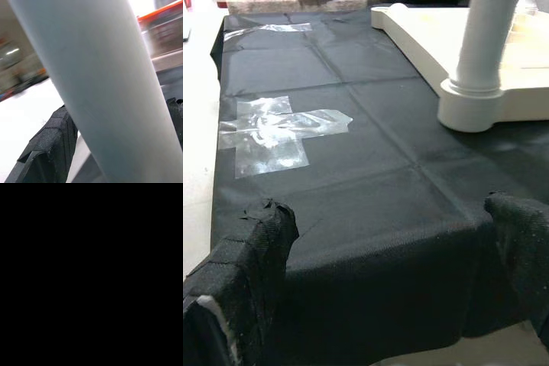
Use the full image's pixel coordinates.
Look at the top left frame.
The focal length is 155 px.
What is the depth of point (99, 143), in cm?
6.2
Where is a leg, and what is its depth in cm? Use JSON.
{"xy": [102, 76], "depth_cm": 5.5}
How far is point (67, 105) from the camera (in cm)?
6.2
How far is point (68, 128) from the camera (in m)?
0.075
